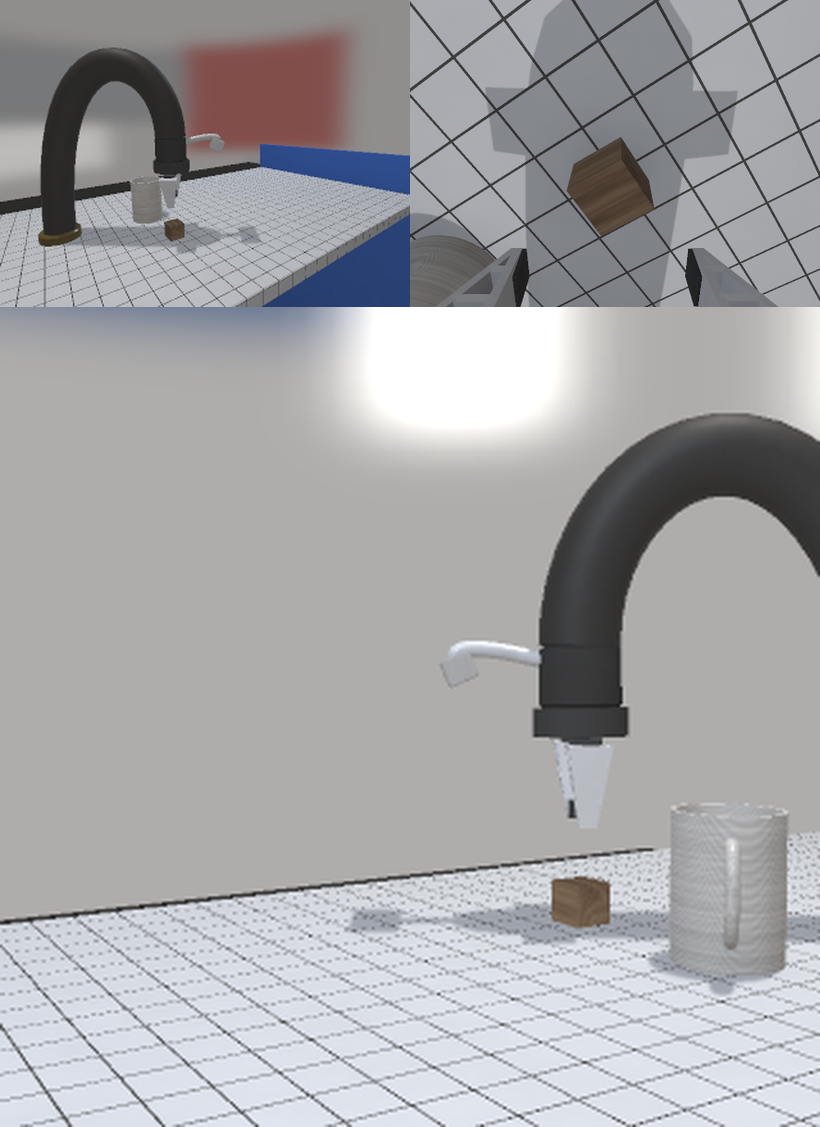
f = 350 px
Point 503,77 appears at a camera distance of 7.9 inches.
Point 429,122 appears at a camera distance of 8.3 inches.
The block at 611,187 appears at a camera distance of 7.4 inches.
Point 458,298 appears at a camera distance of 4.3 inches.
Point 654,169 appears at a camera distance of 8.7 inches.
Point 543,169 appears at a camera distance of 8.8 inches.
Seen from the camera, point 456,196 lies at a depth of 9.1 inches.
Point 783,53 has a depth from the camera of 7.7 inches.
